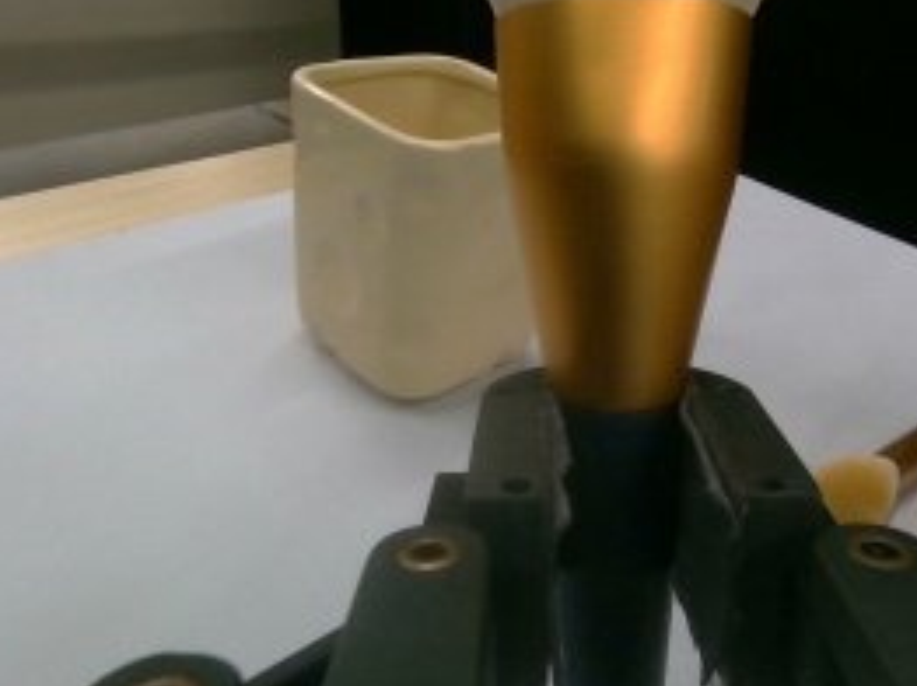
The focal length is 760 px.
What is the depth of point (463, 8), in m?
1.160
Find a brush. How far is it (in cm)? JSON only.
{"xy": [866, 481], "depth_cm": 27.8}
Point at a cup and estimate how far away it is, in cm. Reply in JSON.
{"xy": [411, 288], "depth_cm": 26.4}
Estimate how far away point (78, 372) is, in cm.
28.4
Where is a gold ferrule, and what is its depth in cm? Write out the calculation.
Pixel: (624, 64)
Opposite edges: (516, 203), (726, 203)
Size in pixels = 726 - 516 = 210 px
Actual size ~ 2.2 cm
Distance from the camera = focal length * actual size / size in pixels = 760 * 2.2 / 210 = 8.0 cm
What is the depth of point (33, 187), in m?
1.349
